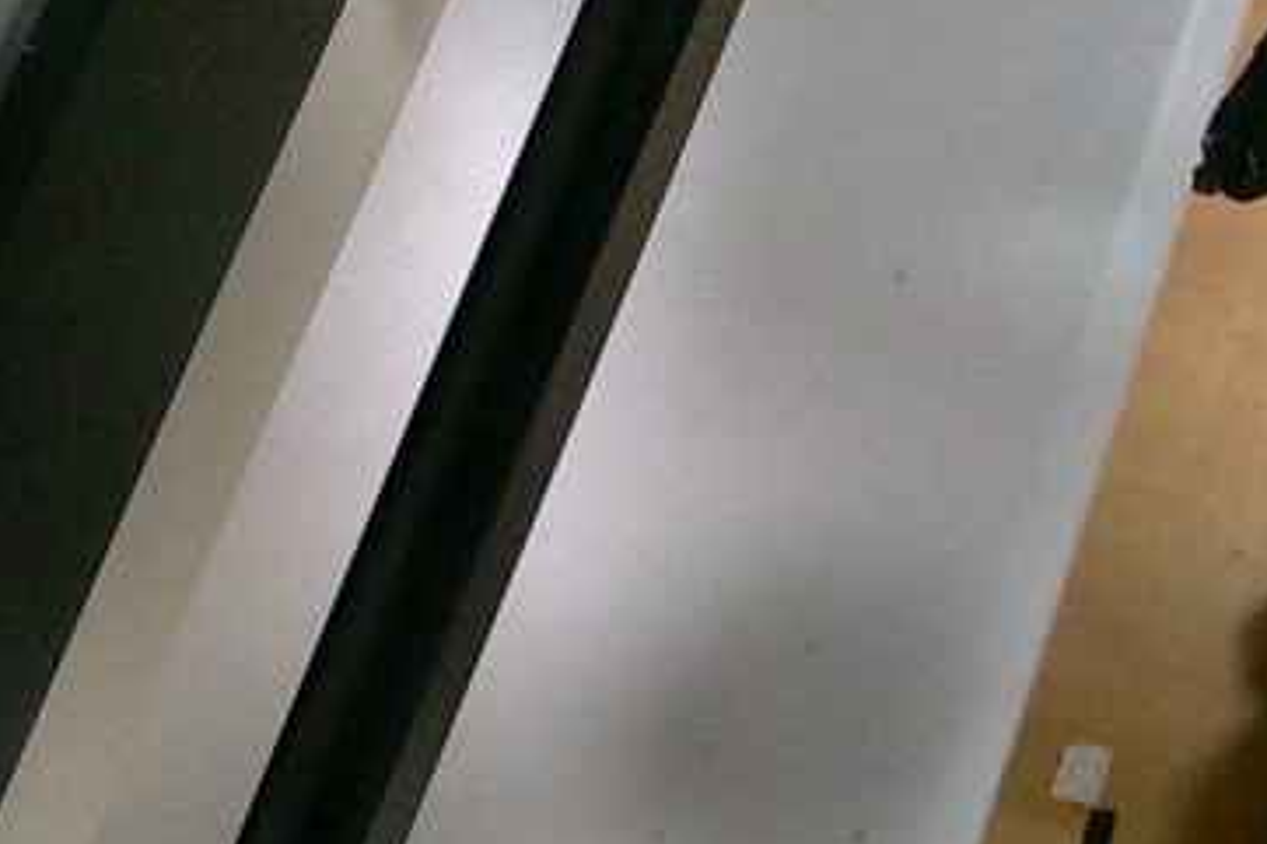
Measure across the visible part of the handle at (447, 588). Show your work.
Actual size ≈ 1.0 cm
Edges: (357, 552), (497, 609)
Size in pixels = √((497 − 357)² + (609 − 552)²) = 151 px
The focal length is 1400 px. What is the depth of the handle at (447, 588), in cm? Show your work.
Distance from the camera = focal length × actual size / size in pixels = 1400 × 1.0 / 151 = 9.3 cm
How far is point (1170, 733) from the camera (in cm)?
89.3
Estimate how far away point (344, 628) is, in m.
0.09
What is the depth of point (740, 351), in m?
0.26
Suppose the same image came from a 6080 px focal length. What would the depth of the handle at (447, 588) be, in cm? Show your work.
Distance from the camera = focal length × actual size / size in pixels = 6080 × 1.0 / 151 = 40.3 cm
